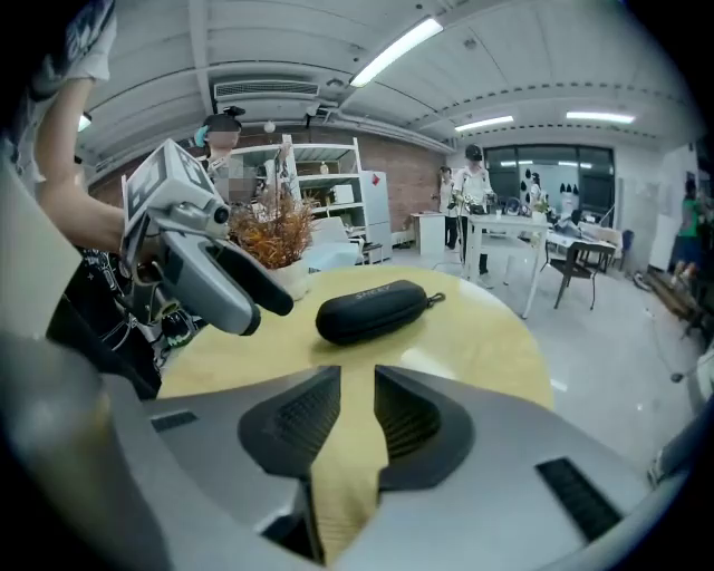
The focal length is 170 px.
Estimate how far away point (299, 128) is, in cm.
207.2
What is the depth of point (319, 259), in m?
1.01
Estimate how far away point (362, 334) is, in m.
0.21
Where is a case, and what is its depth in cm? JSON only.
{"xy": [370, 311], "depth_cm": 20.5}
